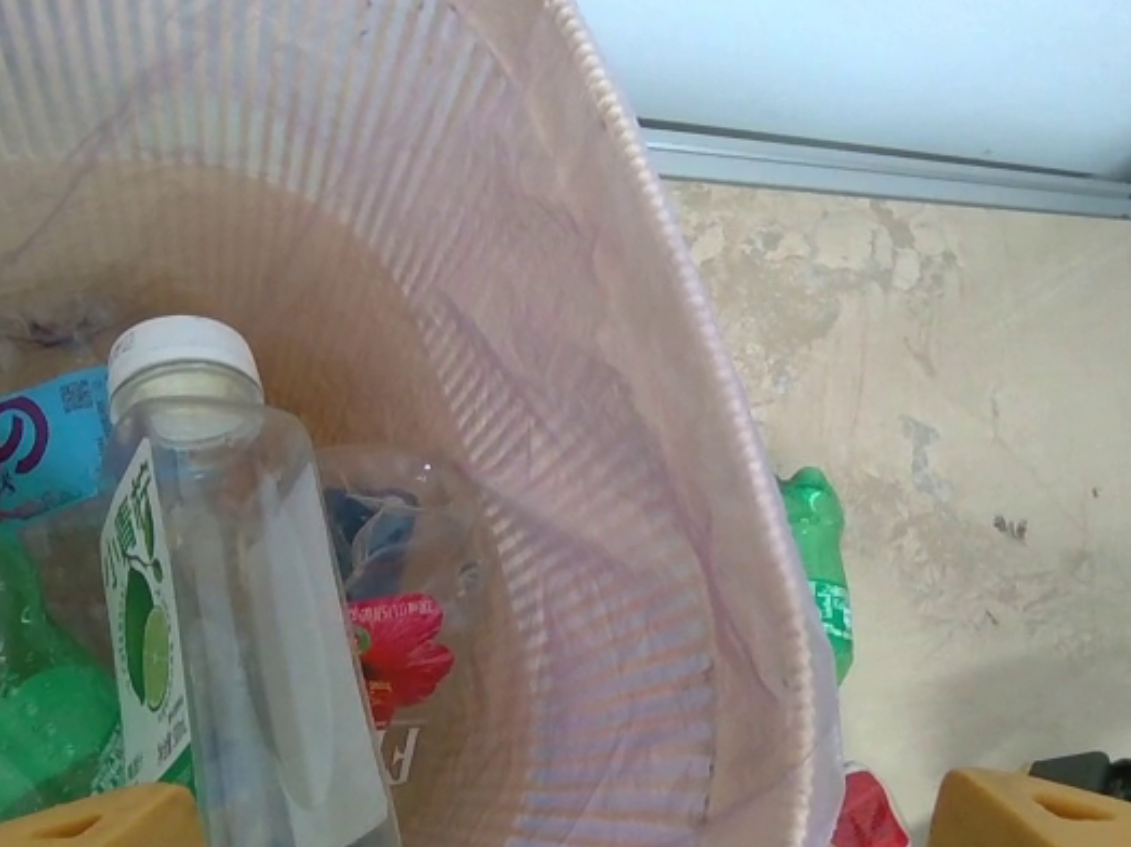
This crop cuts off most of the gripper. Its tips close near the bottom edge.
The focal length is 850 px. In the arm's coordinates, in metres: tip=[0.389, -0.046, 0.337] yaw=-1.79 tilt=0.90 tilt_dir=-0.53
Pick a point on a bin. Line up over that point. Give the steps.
Bin: pixel (604, 642)
Spot straight below the gripper: (394, 825)
Error right in the picture ≈ 0.040 m
Error up in the picture ≈ 0.038 m
Picture right, in the arm's axes = (cos(yaw), sin(yaw)) = (cos(-1.79), sin(-1.79)) = (-0.217, -0.976)
Picture up, in the arm's axes = (-sin(yaw), cos(yaw)) = (0.976, -0.217)
Move = error right × picture right + error up × picture up = 0.040 × (-0.217, -0.976) + 0.038 × (0.976, -0.217) = (0.028, -0.047) m
Goal = tip + move = (0.389, -0.046) + (0.028, -0.047) = (0.417, -0.093) m
Distance to move = √(0.028² + (-0.047)²) = 0.055 m
Lined up before the move (within 0.02 m)? 0.055 ≥ 0.02, so no
